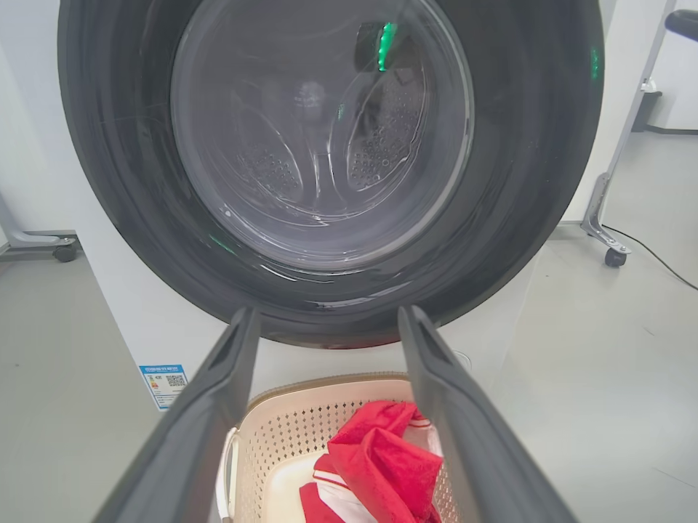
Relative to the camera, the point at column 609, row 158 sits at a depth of 109.4 centimetres.
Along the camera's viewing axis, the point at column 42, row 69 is 32.2 centimetres out.
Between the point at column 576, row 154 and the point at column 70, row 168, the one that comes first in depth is the point at column 576, row 154.
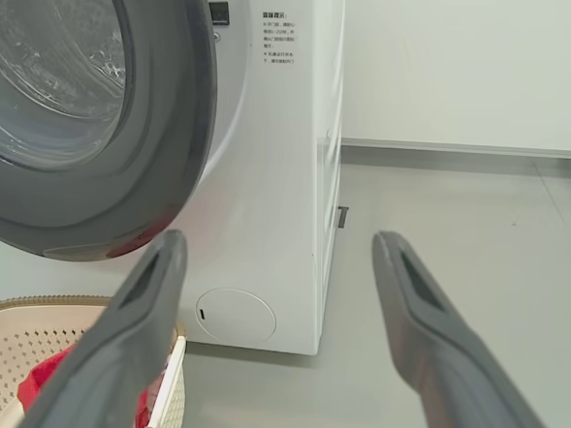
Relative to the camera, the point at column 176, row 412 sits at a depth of 48.5 centimetres.
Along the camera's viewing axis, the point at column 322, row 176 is 55.2 centimetres out.
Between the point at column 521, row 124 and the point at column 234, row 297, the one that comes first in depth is the point at column 234, row 297.
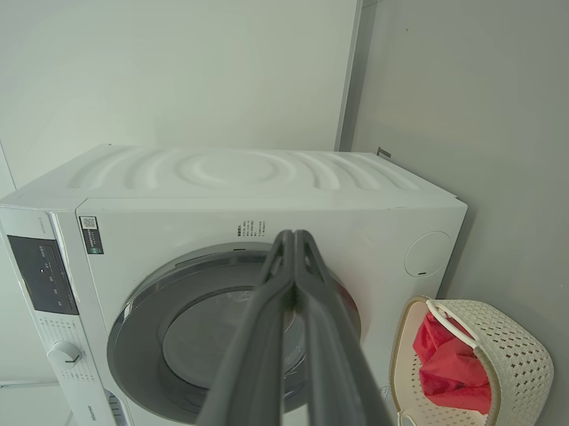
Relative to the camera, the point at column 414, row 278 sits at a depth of 55.9 centimetres.
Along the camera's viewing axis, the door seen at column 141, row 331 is 47.6 centimetres out.
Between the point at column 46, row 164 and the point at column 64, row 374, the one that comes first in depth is the point at column 64, row 374.
